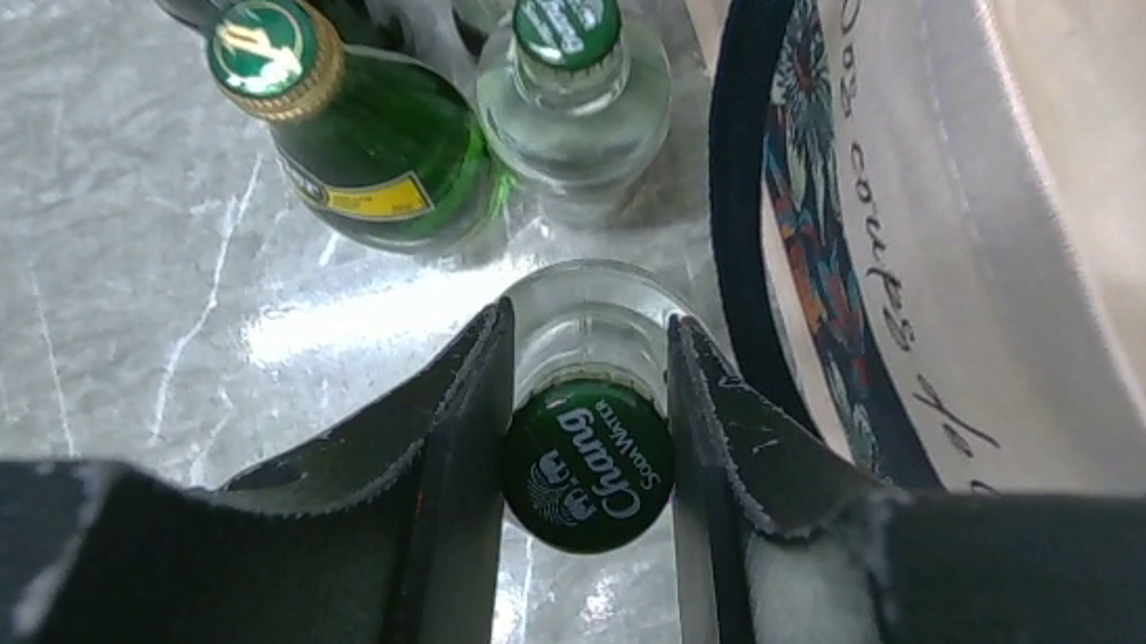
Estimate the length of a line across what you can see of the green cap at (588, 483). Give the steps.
Actual size ≈ 2.6 cm
Endpoints: (588, 377), (588, 553)
Size in the image = 553 − 377 = 176 px
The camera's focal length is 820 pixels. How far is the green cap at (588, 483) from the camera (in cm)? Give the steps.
Distance from the camera = focal length × actual size ÷ size in the image = 820 × 2.6 ÷ 176 = 12.1 cm
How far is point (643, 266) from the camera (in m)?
0.366
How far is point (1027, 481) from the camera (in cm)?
16.4
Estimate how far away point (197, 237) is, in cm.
36.0
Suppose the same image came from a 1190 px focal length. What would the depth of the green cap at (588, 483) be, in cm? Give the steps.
Distance from the camera = focal length × actual size ÷ size in the image = 1190 × 2.6 ÷ 176 = 17.6 cm
